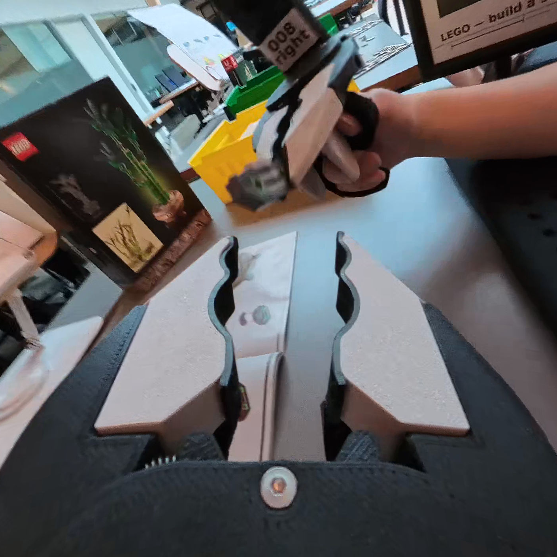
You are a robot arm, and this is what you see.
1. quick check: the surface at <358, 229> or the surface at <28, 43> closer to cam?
the surface at <358, 229>
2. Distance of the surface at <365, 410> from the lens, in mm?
approximately 68 mm
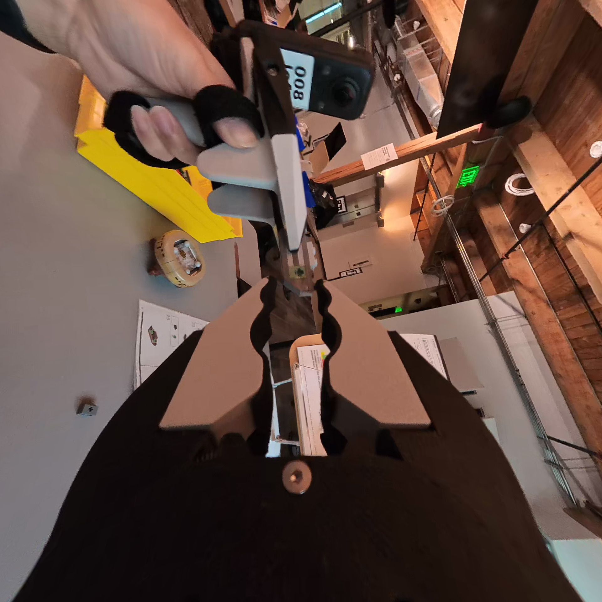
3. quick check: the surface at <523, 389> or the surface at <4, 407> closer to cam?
the surface at <4, 407>
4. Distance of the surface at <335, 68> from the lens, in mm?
approximately 192 mm
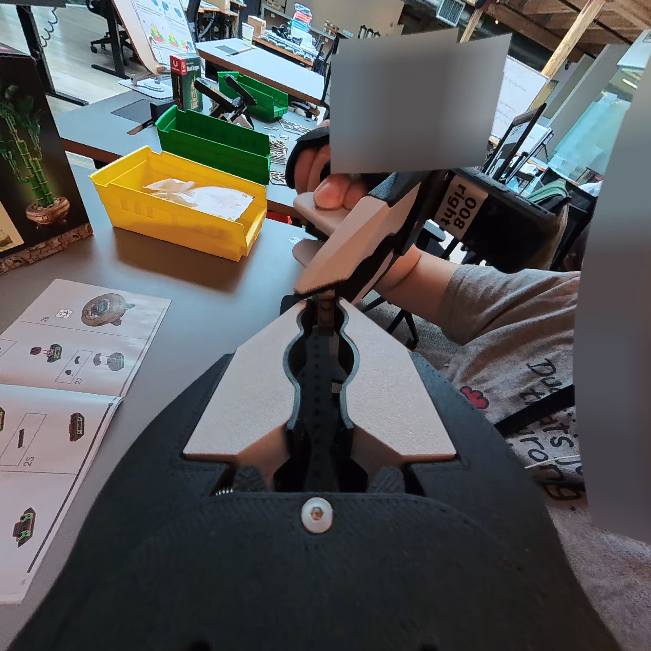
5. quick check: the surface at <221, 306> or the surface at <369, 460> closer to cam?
the surface at <369, 460>
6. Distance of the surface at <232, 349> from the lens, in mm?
approximately 470 mm
